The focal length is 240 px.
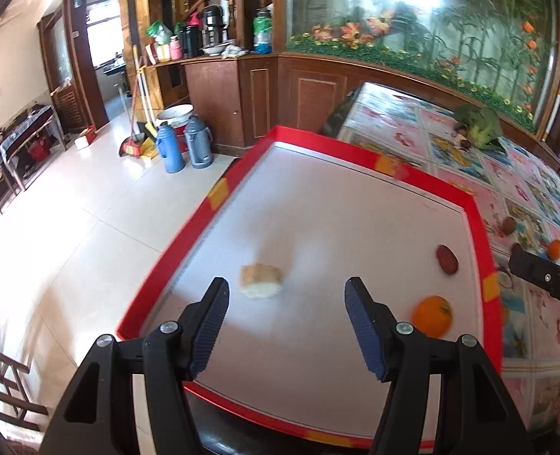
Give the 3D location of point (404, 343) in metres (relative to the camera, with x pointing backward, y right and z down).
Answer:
(-0.065, 0.042, 0.040)

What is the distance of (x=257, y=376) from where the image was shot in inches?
4.82

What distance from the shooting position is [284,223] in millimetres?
198

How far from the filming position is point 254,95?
1272 millimetres

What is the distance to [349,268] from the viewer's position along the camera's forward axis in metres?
0.173

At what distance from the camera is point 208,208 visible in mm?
179

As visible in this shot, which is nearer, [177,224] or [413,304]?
[413,304]

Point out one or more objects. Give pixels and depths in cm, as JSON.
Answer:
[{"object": "pale chunk", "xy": [260, 280], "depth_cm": 14.6}, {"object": "red date", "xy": [447, 259], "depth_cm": 17.3}, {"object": "red-rimmed tray", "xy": [367, 154], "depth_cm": 24.1}]

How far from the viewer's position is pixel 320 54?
1.059 meters

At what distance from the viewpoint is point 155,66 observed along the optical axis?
123.3cm

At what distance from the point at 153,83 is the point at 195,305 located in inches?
78.75

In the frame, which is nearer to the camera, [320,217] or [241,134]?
[320,217]

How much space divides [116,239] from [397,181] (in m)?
1.418

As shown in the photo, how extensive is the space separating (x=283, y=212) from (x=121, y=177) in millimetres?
1843

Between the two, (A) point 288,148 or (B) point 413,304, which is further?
(A) point 288,148

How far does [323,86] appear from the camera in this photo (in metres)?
1.171

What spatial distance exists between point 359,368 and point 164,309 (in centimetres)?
13.8

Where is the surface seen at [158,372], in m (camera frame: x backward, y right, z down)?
(-0.053, -0.036, 0.043)
